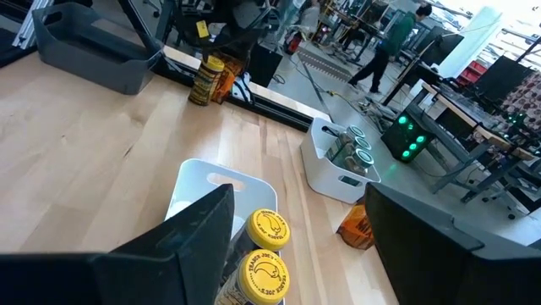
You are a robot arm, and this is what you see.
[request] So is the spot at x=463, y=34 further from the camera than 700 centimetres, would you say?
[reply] No
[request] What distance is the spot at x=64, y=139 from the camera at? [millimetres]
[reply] 397 millimetres
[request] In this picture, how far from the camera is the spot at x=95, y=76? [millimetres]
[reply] 516 millimetres
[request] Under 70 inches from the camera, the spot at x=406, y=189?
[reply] No
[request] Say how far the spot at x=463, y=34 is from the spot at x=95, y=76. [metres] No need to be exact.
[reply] 4.34 metres
